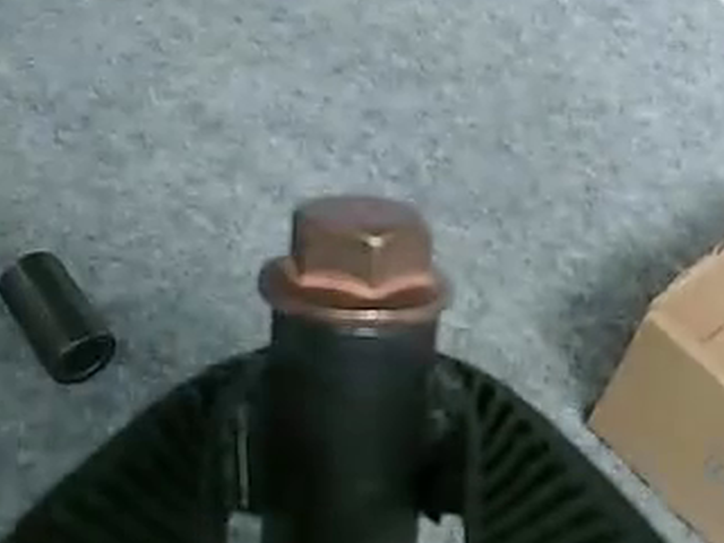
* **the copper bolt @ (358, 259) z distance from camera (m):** 0.104
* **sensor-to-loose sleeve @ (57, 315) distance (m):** 0.273
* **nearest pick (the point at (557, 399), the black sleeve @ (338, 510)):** black sleeve @ (338, 510)
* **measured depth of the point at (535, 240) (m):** 0.341
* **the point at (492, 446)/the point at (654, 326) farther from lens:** point at (654, 326)
